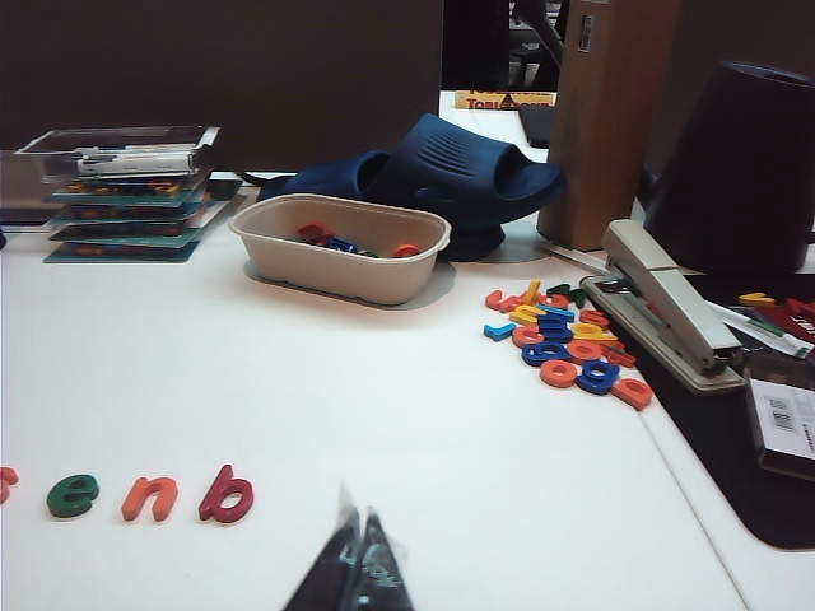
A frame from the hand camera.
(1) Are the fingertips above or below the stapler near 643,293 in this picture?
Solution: The fingertips appear below the stapler near 643,293 in the picture.
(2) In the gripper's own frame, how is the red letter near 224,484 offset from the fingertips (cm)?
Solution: The TCP reaches the red letter near 224,484 after a tool-frame translation of 9.1 centimetres left, 15.3 centimetres down and 14.1 centimetres forward.
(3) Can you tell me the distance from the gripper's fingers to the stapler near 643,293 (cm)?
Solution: Straight-line range from the fingertips to the stapler near 643,293: 38.3 centimetres.
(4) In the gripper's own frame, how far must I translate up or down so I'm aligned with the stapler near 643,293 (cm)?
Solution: In the gripper's frame, the vertical correction needed to align with the stapler near 643,293 is 13.7 centimetres down.
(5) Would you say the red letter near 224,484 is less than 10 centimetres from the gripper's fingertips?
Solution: No.
